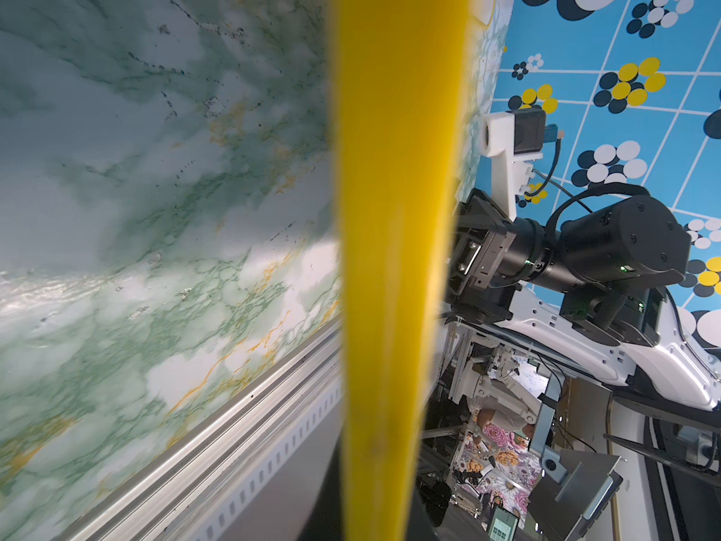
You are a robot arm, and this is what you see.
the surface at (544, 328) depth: 45.1 cm
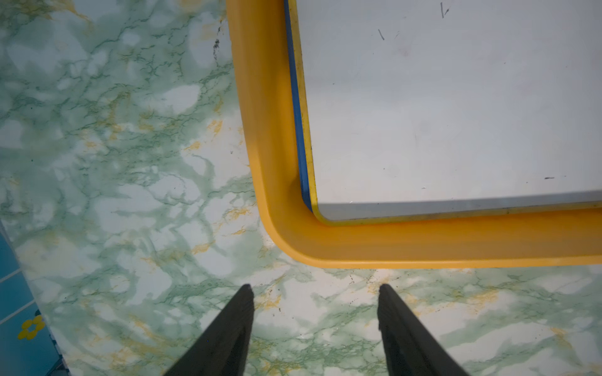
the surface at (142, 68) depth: 20.2 cm
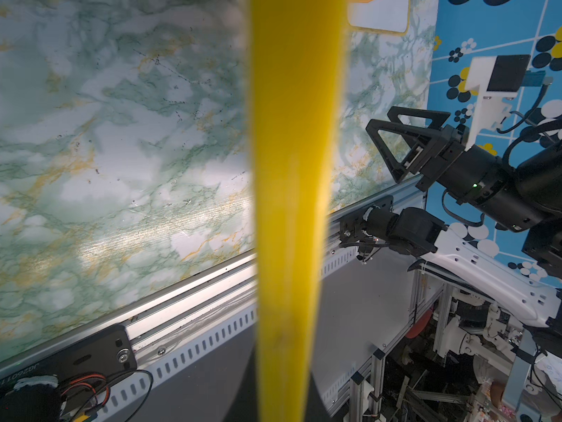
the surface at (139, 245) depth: 28.7 cm
